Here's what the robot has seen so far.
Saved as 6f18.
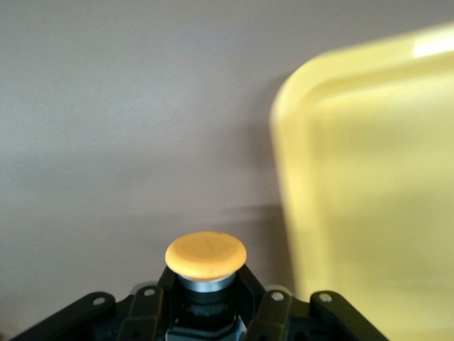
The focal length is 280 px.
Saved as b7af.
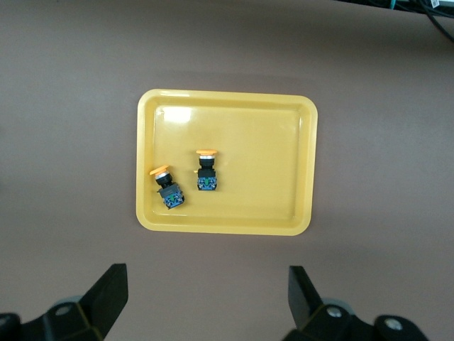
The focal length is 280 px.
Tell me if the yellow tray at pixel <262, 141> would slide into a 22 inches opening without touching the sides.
Yes
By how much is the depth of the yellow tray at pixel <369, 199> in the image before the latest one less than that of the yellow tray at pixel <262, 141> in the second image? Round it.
13 inches
